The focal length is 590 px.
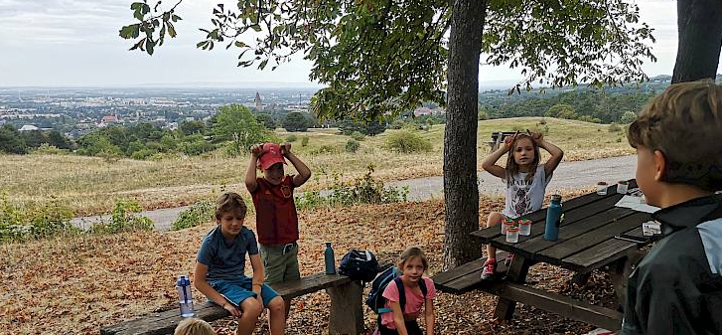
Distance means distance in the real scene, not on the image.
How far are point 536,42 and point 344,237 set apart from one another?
169 inches

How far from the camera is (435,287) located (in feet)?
14.8

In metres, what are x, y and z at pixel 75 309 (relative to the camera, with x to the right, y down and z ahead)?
(-3.26, 1.62, 6.80)

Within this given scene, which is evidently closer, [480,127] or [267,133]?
[480,127]

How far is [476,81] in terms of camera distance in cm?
545

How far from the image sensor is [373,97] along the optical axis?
7.37 m

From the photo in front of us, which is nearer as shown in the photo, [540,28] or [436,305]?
[436,305]

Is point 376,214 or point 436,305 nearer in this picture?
point 436,305

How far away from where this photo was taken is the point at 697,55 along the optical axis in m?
6.60

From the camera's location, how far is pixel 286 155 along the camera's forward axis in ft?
15.6

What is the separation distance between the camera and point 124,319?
6.26m

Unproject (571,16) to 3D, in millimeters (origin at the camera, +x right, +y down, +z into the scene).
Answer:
(3098, -2220, 8707)

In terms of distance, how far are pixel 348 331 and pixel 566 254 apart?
2.01 m

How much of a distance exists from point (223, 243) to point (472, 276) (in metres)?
1.90

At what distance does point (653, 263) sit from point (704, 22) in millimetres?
6337

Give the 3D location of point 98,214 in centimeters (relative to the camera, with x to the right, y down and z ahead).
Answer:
(-664, 118, 1509)

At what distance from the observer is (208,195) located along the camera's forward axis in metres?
18.0

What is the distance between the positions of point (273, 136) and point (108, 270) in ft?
111

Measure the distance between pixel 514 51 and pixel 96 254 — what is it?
746 centimetres

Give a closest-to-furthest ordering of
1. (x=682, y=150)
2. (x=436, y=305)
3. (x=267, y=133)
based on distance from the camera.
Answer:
1. (x=682, y=150)
2. (x=436, y=305)
3. (x=267, y=133)

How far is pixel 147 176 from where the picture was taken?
26.1 metres

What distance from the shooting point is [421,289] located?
4.32 meters

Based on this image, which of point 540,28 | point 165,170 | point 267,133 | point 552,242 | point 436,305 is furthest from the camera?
point 267,133
